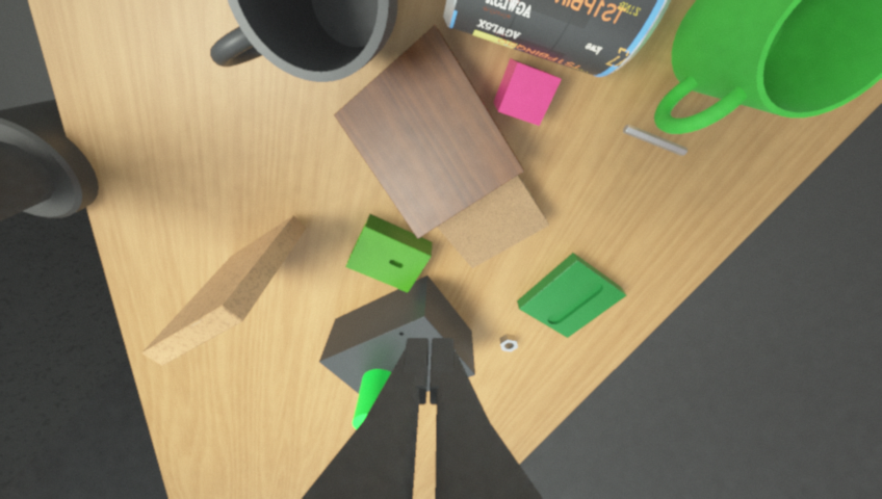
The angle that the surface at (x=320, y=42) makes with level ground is 84°.
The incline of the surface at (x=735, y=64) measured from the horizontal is 90°.
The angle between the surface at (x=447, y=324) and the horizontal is 90°.
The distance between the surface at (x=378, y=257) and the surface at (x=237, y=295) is 121 mm.
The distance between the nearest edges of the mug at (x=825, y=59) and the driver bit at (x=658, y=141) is 23 mm.
